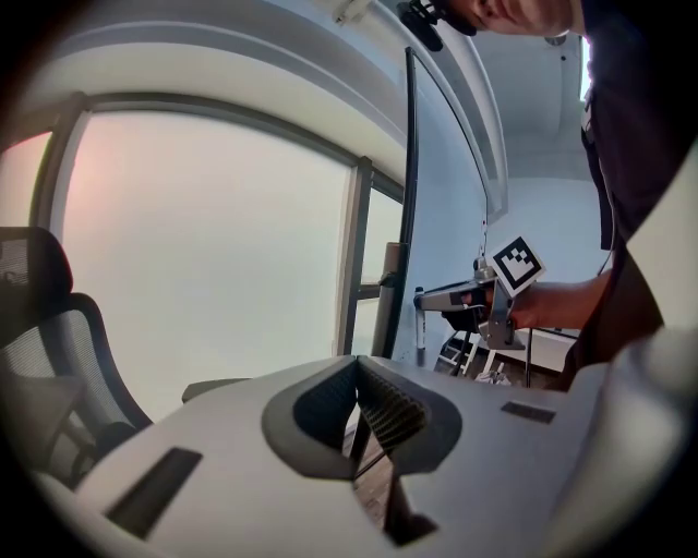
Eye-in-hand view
Next: the marker at column 420, row 324 or the point at column 448, row 265, which is closer to the camera?
=> The marker at column 420, row 324, I think.
Next: the point at column 485, row 205 or the point at column 411, row 358, which is closer to the camera?
=> The point at column 411, row 358, I think.
Next: the point at column 335, row 167 or the point at column 238, row 180, which is closer to the camera?
=> The point at column 238, row 180, I think.
Next: the point at column 278, row 240 or the point at column 331, row 319, which is closer to the camera?
=> The point at column 278, row 240, I think.
